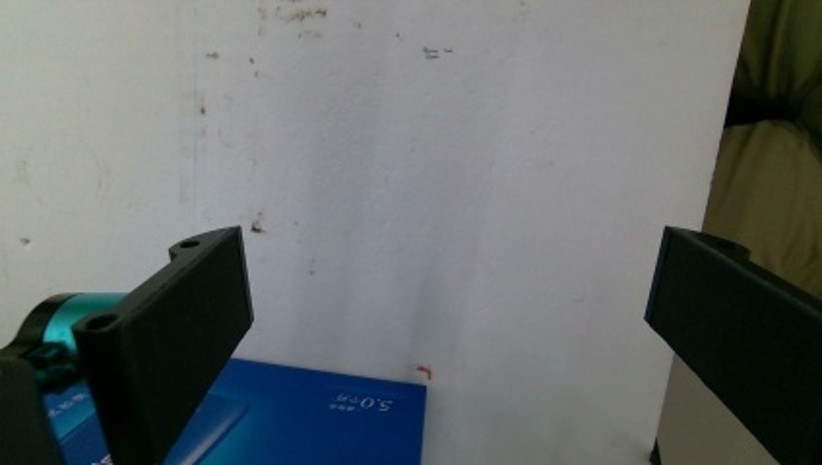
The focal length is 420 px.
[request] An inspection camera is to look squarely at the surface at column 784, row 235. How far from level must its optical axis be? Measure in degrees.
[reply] 78
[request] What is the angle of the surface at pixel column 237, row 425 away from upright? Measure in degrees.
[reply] 3
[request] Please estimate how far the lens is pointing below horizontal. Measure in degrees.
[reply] 80
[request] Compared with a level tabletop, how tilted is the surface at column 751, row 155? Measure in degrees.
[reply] 36
